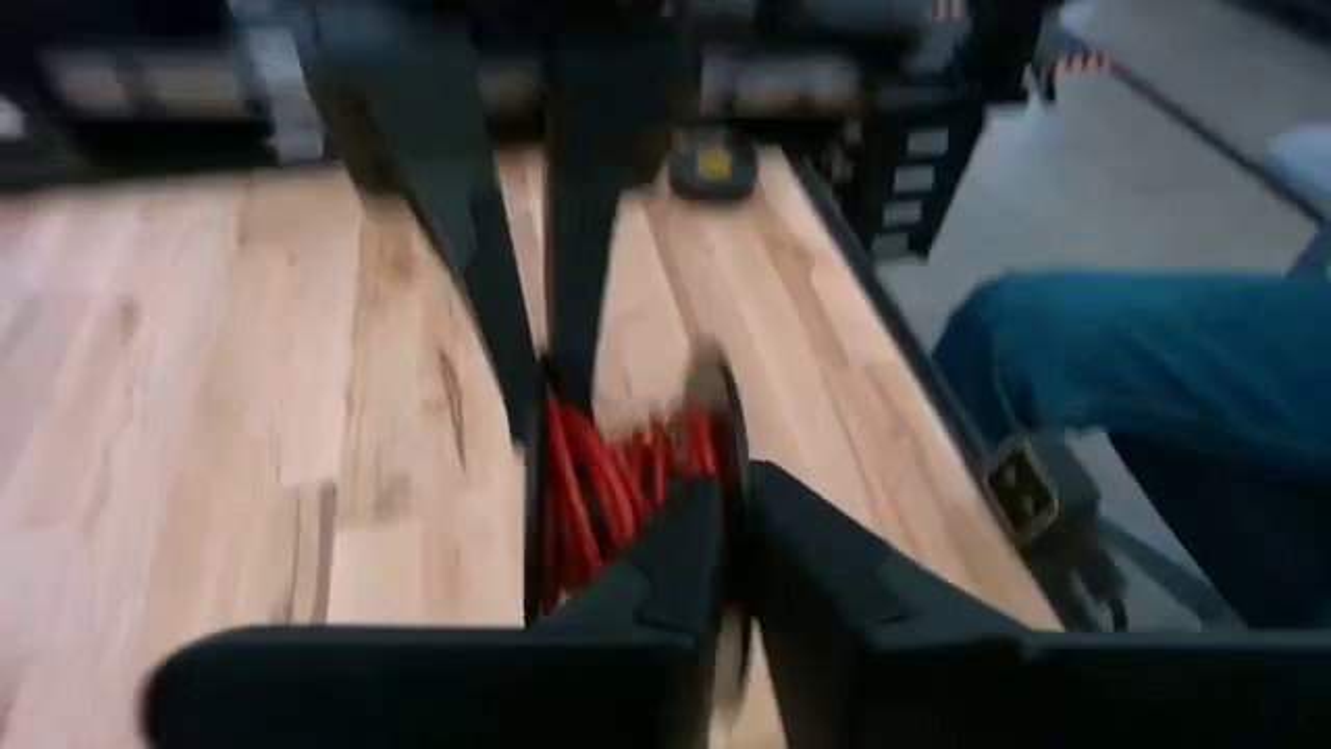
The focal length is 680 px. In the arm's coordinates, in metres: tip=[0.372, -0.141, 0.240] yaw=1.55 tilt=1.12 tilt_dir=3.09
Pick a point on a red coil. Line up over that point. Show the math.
Red coil: at (614, 479)
Going straight down, the gripper lands: below the picture
Gap right in the picture ≈ -0.020 m
Gap up in the picture ≈ 0.010 m
Picture right, in the arm's axes = (cos(yaw), sin(yaw)) = (cos(1.55), sin(1.55)) = (0.021, 1.000)
Picture up, in the arm's axes = (-sin(yaw), cos(yaw)) = (-1.000, 0.021)
Move = gap right × picture right + gap up × picture up = -0.020 × (0.021, 1.000) + 0.010 × (-1.000, 0.021) = (-0.010, -0.020) m
New position = tip + move = (0.372, -0.141) + (-0.010, -0.020) = (0.362, -0.161) m
Distance to move = √((-0.010)² + (-0.020)²) = 0.022 m
Lined up to begin with (within 0.02 m)? 0.022 ≥ 0.02, so no
